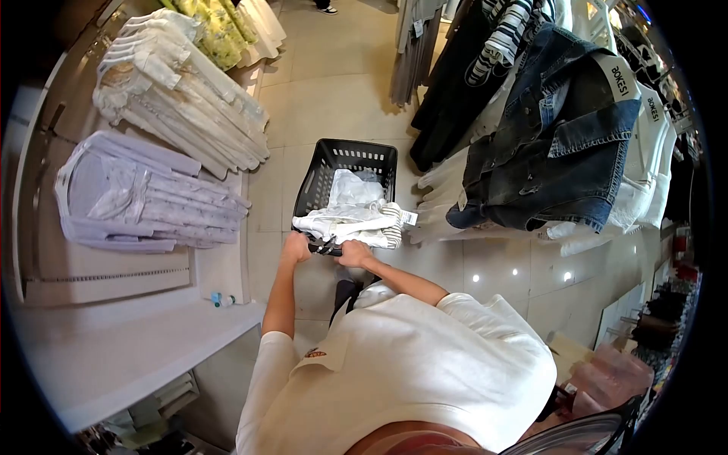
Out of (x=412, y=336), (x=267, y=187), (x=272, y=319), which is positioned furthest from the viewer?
(x=267, y=187)

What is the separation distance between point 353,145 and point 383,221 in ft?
1.574

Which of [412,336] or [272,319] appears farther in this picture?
[272,319]

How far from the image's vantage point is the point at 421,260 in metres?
1.375

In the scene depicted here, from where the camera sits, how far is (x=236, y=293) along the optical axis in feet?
4.417

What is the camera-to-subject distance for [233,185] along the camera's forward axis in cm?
141.7

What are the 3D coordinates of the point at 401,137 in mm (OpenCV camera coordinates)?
(320, -504, 1448)

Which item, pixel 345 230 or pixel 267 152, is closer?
pixel 345 230

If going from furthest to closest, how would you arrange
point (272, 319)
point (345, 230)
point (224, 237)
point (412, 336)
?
point (224, 237), point (345, 230), point (272, 319), point (412, 336)

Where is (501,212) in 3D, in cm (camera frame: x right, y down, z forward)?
(30.7, -0.3, 40.8)

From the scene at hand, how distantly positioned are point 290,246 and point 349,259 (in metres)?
0.167

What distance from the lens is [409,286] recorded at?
45.6 cm

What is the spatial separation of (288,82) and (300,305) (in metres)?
1.672

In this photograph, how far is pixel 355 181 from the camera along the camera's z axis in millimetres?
1294

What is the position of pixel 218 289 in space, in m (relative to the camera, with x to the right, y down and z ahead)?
(-0.922, 0.520, 1.361)

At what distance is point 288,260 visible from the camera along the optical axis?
0.560m

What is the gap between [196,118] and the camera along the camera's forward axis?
31.65 inches

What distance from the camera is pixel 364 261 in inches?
22.34

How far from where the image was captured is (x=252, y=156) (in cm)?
128.7

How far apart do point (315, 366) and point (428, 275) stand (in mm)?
1245

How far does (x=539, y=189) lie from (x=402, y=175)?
4.103 ft

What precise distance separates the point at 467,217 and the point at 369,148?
2.088ft
